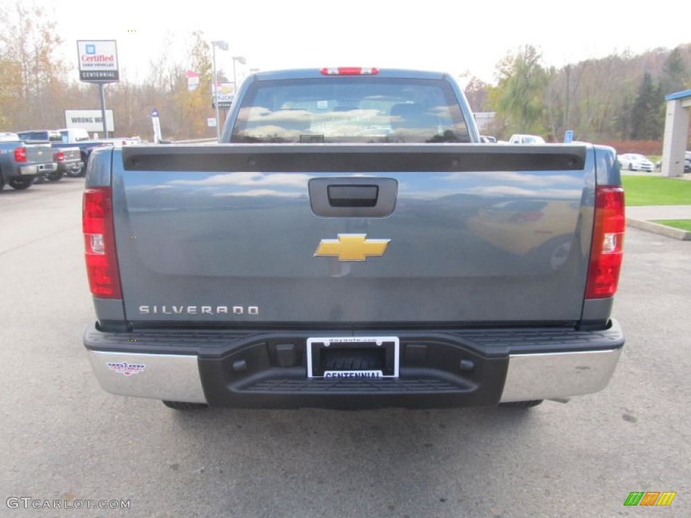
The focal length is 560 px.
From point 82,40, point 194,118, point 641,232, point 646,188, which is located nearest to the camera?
point 641,232

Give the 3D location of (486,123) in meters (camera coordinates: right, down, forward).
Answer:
(18.38, -17.70, 72.81)

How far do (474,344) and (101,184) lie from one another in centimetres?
171

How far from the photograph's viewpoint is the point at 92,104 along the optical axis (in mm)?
56716

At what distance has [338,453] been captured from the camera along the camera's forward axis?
3.00 meters

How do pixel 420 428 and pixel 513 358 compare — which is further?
pixel 420 428

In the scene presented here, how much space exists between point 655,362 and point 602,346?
235cm

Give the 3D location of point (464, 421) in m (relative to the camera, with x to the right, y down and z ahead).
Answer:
(0.72, 0.98, 3.36)

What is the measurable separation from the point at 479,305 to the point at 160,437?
1.98 meters

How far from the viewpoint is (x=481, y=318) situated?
244 centimetres

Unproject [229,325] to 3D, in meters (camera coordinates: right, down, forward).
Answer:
(-0.51, 0.30, 2.47)

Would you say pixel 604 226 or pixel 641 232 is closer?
pixel 604 226

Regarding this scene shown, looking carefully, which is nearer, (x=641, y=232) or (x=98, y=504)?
(x=98, y=504)

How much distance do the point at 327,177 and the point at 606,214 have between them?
119cm

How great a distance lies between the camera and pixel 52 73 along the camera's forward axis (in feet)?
164

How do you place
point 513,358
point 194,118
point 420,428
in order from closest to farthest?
point 513,358 → point 420,428 → point 194,118

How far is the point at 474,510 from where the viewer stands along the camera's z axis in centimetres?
252

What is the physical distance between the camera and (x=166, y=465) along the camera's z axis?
9.49 ft

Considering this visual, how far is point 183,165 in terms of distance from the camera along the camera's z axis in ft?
7.67

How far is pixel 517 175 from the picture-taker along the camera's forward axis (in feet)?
7.65

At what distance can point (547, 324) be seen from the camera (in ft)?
8.15

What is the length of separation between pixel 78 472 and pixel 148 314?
1.05 m

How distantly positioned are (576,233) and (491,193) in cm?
40
